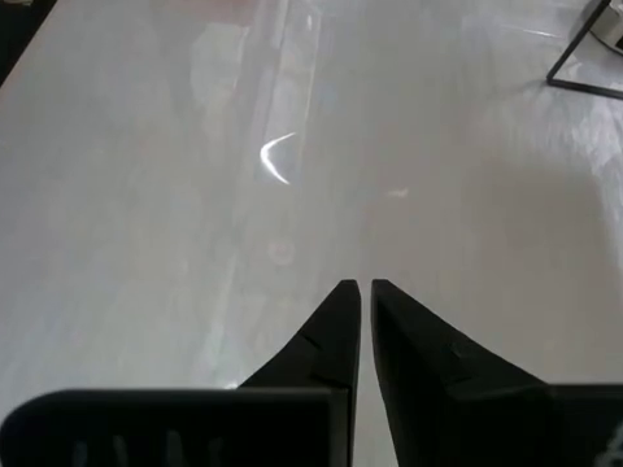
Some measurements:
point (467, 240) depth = 12.9 inches.
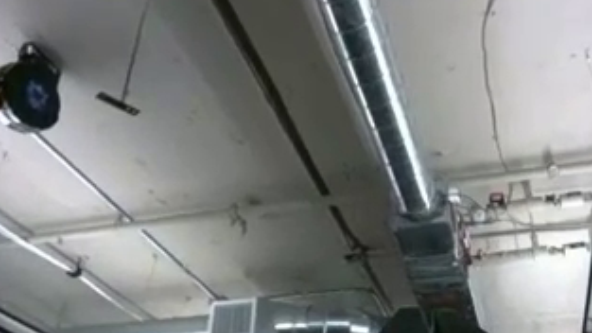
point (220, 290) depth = 134.9 inches.
